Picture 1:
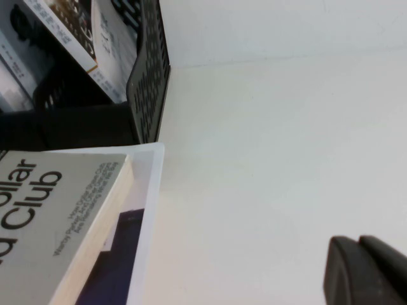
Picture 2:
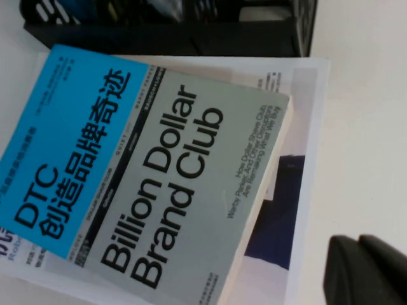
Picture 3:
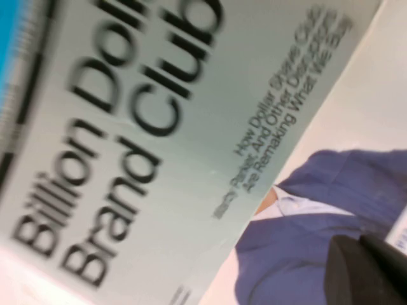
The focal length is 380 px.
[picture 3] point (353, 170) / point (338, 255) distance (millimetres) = 69
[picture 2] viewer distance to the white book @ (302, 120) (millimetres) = 298
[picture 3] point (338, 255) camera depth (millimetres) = 106
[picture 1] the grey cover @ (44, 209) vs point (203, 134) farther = point (203, 134)
